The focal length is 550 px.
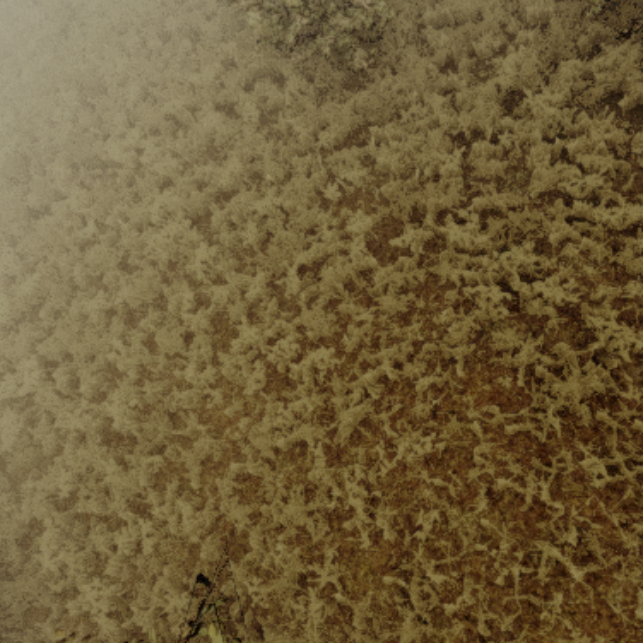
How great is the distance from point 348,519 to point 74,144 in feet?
30.7

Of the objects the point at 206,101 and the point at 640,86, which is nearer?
the point at 640,86

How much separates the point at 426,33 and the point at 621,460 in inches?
300

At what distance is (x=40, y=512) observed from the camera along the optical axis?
8.69 metres

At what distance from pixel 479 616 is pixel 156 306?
6811 mm

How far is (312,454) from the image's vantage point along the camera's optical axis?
316 inches

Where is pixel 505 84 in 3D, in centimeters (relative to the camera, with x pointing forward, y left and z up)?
(870, -276, 366)

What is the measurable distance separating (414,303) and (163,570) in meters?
5.32

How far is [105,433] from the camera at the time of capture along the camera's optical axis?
30.4 feet

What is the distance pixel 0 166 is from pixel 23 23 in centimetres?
494

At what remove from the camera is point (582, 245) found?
7.96 m

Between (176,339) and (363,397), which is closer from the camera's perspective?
(363,397)

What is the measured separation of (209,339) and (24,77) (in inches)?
379

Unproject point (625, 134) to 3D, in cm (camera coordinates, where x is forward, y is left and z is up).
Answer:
(804, -410, 260)

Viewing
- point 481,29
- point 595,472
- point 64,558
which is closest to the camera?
point 595,472

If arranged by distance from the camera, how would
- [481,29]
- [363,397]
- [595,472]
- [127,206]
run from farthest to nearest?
[127,206] → [481,29] → [363,397] → [595,472]

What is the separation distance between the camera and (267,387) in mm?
8673

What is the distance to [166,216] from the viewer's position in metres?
10.1

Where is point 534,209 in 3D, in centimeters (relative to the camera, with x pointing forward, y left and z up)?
(828, -299, 163)

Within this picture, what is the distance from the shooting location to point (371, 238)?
903 centimetres

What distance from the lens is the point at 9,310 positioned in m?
10.4

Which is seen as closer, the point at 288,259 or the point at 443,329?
the point at 443,329

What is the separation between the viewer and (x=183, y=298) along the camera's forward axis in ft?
30.7
